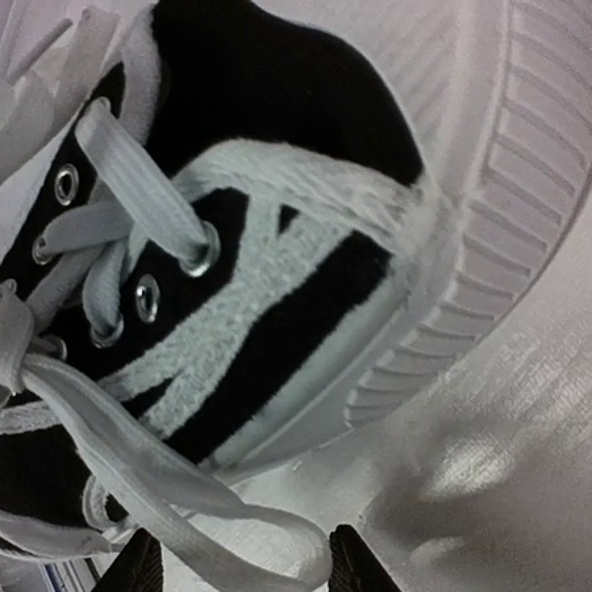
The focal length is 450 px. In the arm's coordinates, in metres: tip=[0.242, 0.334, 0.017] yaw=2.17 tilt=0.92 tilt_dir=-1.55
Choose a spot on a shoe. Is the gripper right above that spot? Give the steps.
Shoe: at (295, 200)
Where the gripper would land: (315, 515)
Error right in the image ≈ 0.032 m (as if seen from straight overhead; perspective puts the point's pixel left of the landing spot)
Error up in the image ≈ 0.066 m
Image right, in the arm's axes = (cos(yaw), sin(yaw)) = (cos(2.17), sin(2.17)) = (-0.564, 0.826)
Image up, in the arm's axes = (-sin(yaw), cos(yaw)) = (-0.826, -0.564)
Move = error right × image right + error up × image up = 0.032 × (-0.564, 0.826) + 0.066 × (-0.826, -0.564) = (-0.073, -0.011) m
New position = tip + move = (0.242, 0.334) + (-0.073, -0.011) = (0.169, 0.323) m
Length of the move = √((-0.073)² + (-0.011)²) = 0.074 m
Lined up (within 0.02 m)? 0.074 ≥ 0.02, so no
